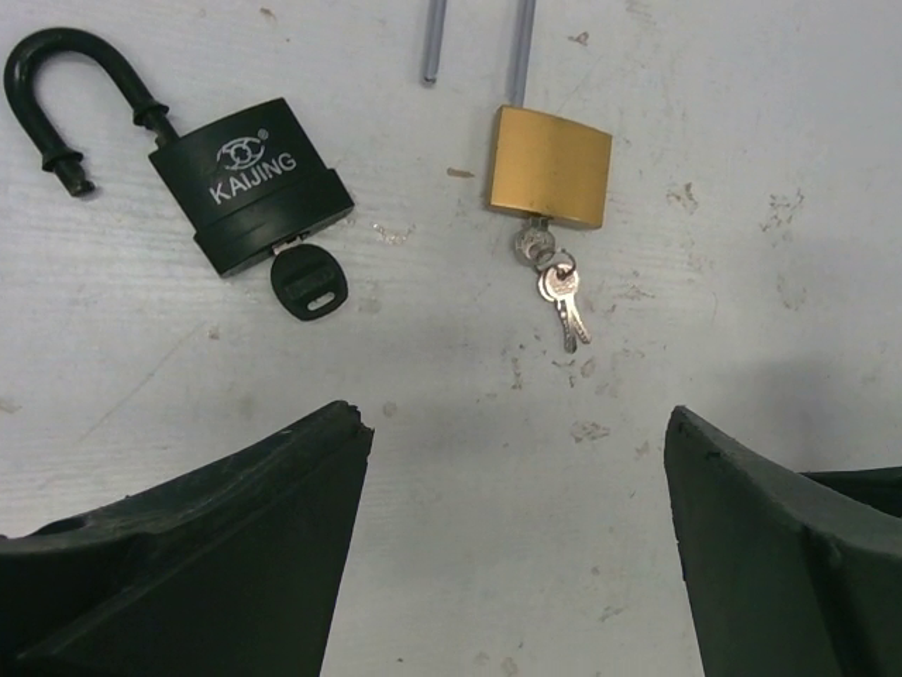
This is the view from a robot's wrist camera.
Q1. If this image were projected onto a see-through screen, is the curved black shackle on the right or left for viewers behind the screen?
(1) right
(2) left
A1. (1)

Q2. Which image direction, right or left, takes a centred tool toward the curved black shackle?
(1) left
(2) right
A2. (1)

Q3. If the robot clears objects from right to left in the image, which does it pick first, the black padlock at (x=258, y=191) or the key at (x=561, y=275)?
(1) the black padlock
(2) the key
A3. (2)

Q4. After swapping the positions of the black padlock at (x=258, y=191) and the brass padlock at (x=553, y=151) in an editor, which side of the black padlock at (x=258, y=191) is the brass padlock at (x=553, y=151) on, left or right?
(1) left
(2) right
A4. (1)

